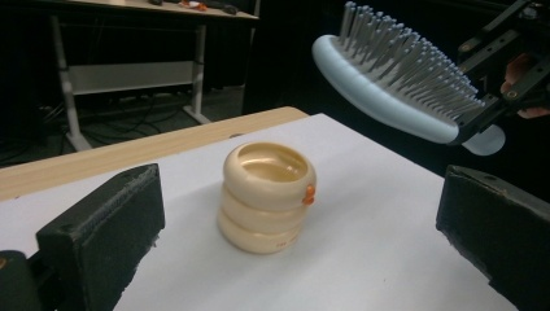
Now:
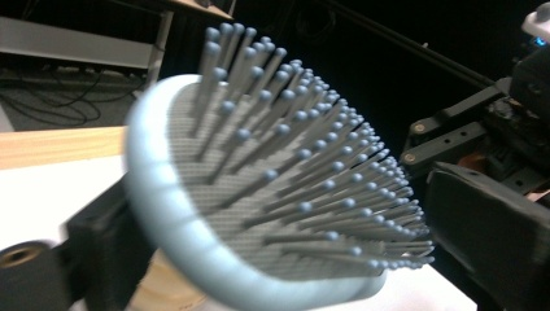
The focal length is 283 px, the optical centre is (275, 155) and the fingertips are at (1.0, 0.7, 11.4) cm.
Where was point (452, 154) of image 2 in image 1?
[496, 59]
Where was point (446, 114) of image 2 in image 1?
[485, 31]
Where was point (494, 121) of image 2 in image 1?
[525, 23]
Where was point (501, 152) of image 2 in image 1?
[537, 46]
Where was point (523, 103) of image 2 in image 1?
[544, 3]
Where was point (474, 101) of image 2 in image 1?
[506, 15]
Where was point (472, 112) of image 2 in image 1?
[506, 22]
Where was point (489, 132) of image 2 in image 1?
[522, 33]
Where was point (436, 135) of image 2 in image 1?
[479, 48]
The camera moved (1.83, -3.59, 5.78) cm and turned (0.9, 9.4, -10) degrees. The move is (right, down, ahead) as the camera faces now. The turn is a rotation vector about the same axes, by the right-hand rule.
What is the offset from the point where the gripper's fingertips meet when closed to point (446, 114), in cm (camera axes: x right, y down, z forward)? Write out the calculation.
Match in image 1: (485, 31)
Lens distortion: small
With the camera's turn undone = (485, 31) rotated by (-0.9, -9.4, 10) degrees = (435, 79)
Parallax in y = 79 - 114 = -35 px
Pixels from centre = 79 - 155 = -76 px
Depth = (focal length × move down - pixels from centre × move ahead) / parallax = (283 × (-3.59) - (-76) × 5.78) / (-35) = (-1015.97 - (-439.28)) / (-35) = -576.69 / (-35) = 16.5 cm
Right of the camera ≈ 10.1 cm
Down from the camera ≈ -2.4 cm
From the fingertips = (right, down, depth) - fingertips = (10.1, -2.4, 16.5) - (1.0, 0.7, 11.4) = (9.1, -3.1, 5.1) cm
Is that point where the fingertips would close? no
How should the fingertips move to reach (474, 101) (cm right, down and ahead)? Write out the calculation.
Match in image 1: (506, 15)
Lens distortion: small
With the camera's turn undone = (506, 15) rotated by (-0.9, -9.4, 10) degrees = (453, 69)
Parallax in y = 69 - 101 = -32 px
Pixels from centre = 69 - 155 = -86 px
Depth = (focal length × move down - pixels from centre × move ahead) / parallax = (283 × (-3.59) - (-86) × 5.78) / (-32) = (-1015.97 - (-497.08)) / (-32) = -518.89 / (-32) = 16.2 cm
Right of the camera ≈ 11.5 cm
Down from the camera ≈ -3.2 cm
From the fingertips = (right, down, depth) - fingertips = (11.5, -3.2, 16.2) - (1.0, 0.7, 11.4) = (10.5, -3.9, 4.8) cm
Is that point where the fingertips would close? no
